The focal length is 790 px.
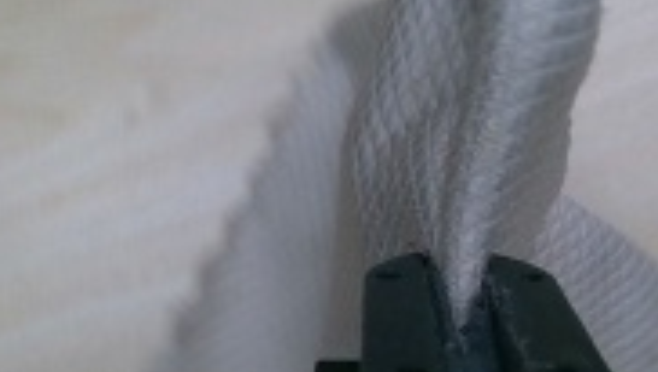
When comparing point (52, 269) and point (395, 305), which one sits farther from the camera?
point (52, 269)

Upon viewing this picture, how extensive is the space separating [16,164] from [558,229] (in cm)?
13.4

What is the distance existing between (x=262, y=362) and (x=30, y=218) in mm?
68

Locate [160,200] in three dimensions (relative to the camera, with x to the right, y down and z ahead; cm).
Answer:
(-4.0, 0.4, 19.5)

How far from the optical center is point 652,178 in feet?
0.610

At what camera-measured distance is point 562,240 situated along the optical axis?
0.589 ft

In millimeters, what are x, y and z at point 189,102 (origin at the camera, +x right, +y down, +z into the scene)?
(-34, -20, 204)

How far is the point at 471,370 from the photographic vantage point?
92mm

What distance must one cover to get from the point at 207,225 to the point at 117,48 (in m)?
0.055

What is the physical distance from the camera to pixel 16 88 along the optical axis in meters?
0.211

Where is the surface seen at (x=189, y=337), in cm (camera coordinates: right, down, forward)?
(-3.2, 3.5, 18.1)

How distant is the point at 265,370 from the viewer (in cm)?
17.7

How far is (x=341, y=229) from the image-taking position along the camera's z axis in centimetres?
18.6

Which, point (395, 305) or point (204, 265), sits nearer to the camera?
point (395, 305)

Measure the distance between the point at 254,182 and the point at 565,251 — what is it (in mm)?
76

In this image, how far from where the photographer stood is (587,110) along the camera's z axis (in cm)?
19.4

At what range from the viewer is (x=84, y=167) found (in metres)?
0.200

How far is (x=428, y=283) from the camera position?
104mm

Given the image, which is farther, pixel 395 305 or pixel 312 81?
pixel 312 81

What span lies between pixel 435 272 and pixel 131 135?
0.115 metres
